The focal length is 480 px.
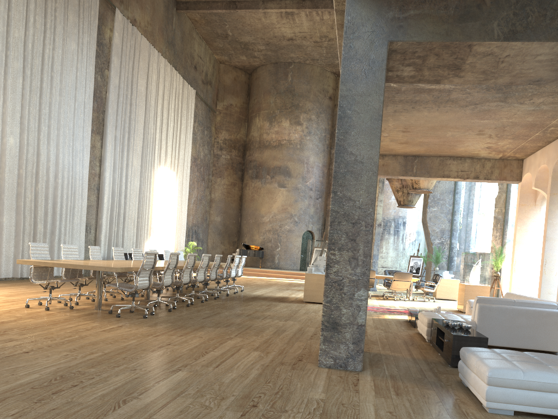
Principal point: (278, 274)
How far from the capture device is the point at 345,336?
4819 millimetres

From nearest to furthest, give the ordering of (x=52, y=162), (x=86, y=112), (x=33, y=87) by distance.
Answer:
(x=33, y=87), (x=52, y=162), (x=86, y=112)

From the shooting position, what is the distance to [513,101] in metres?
7.74

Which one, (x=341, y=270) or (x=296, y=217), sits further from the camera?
(x=296, y=217)

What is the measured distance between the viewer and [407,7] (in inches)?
183

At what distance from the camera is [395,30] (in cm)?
466

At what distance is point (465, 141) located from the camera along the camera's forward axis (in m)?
10.3

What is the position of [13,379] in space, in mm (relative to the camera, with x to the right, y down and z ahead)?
(-2047, 809, 3690)

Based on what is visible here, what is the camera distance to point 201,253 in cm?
2631

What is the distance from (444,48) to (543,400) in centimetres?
340

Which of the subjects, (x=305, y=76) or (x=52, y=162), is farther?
(x=305, y=76)

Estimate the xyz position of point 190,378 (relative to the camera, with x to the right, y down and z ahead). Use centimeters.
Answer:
(-76, 89, 409)

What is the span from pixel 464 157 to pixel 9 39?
11116mm

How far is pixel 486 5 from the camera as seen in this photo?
4522mm

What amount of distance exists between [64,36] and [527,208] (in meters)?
12.9

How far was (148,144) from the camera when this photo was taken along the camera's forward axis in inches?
725

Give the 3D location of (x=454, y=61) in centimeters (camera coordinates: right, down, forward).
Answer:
(184, -223, 502)

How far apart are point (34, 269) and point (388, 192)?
2065 cm

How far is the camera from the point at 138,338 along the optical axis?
568 centimetres

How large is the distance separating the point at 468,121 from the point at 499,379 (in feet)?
22.0

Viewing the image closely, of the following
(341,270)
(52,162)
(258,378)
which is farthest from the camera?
(52,162)

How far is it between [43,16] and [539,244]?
23.0 metres

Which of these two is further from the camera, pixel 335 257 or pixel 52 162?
pixel 52 162
